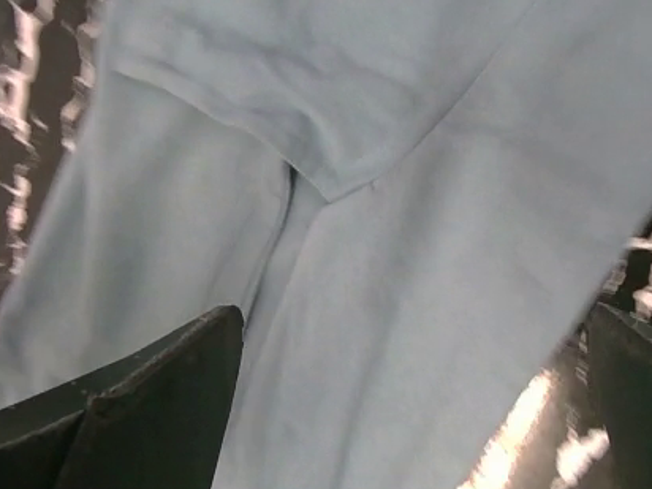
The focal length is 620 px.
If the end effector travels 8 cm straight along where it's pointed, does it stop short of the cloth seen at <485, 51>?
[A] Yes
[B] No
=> A
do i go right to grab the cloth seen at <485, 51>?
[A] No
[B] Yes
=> B
